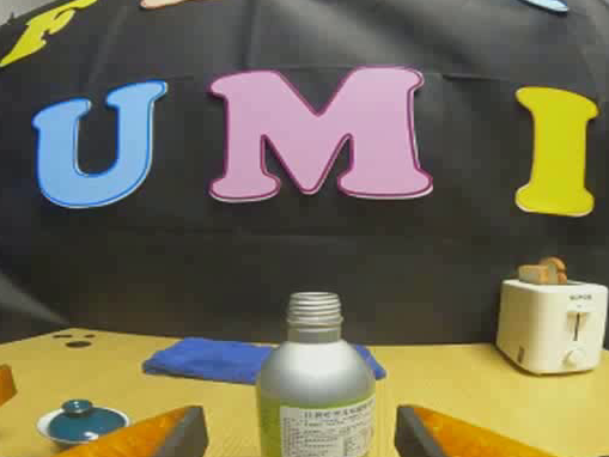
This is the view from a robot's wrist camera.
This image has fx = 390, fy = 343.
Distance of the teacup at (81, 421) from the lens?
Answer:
24cm.
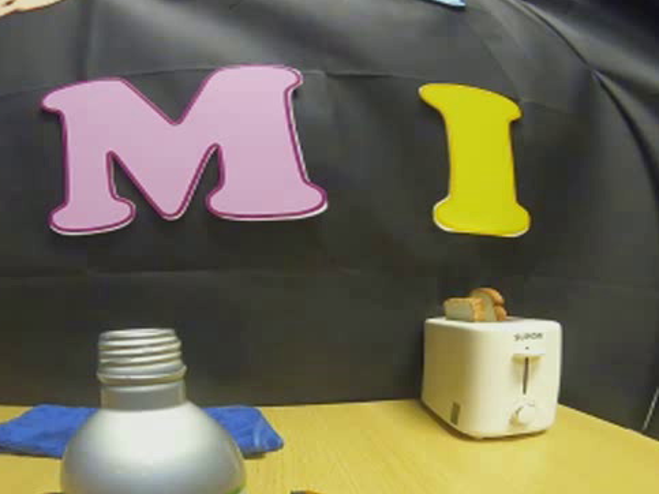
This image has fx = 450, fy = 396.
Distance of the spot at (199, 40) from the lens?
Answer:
58cm.
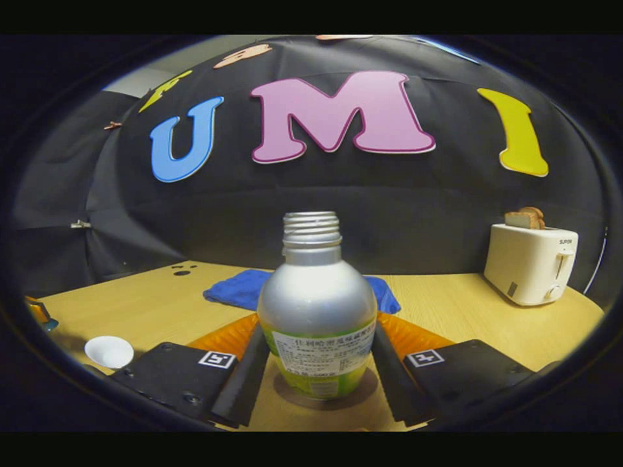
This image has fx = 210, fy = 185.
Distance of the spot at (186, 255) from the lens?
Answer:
63cm.
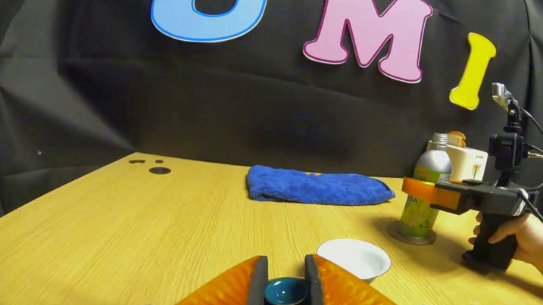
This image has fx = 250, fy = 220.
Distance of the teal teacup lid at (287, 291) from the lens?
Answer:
11cm.
